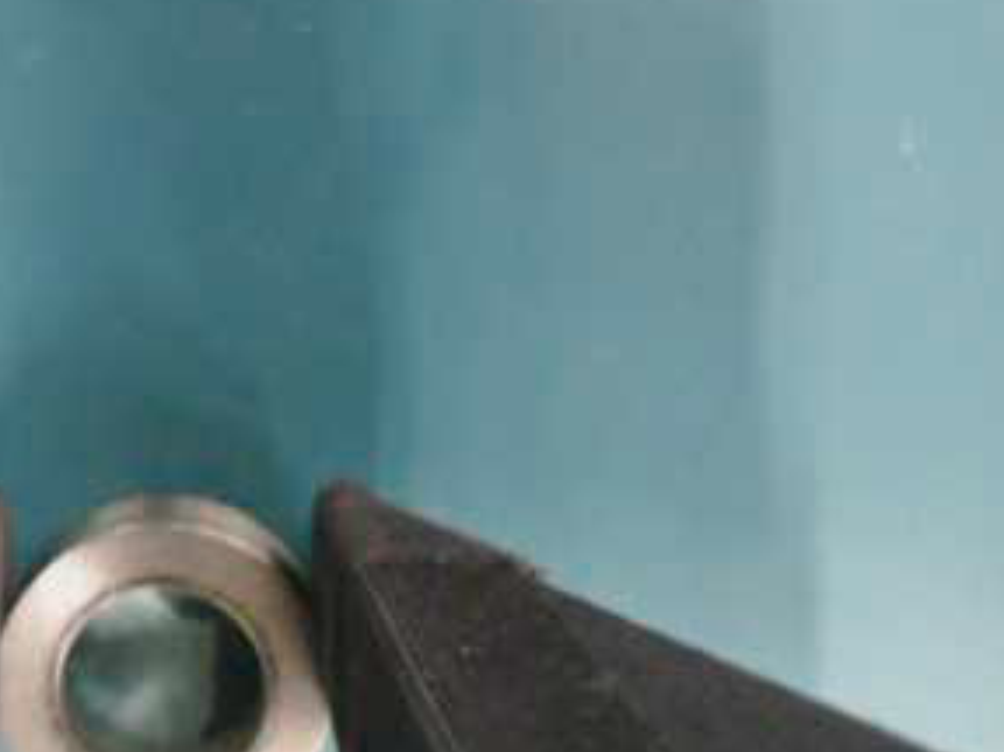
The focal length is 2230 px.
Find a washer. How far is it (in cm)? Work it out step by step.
Position in the image: (159, 680)
Endpoints: (1, 675), (316, 675)
Size in pixels = 316 − 1 = 315 px
True size ≈ 2.2 cm
Distance = focal length × true size / size in pixels = 2230 × 2.2 / 315 = 15.6 cm
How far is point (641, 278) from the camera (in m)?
0.159
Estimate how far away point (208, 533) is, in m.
0.152
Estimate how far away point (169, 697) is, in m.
0.158
